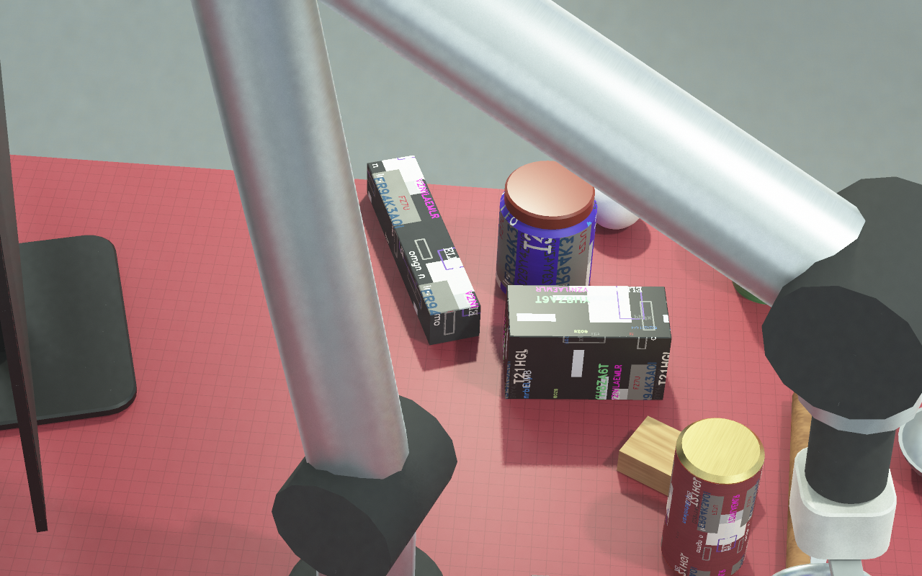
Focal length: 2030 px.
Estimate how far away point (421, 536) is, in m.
1.592
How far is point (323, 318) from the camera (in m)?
1.284
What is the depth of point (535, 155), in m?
2.986
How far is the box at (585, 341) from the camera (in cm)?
166.5
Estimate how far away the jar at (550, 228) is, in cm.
175.5
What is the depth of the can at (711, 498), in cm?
149.9
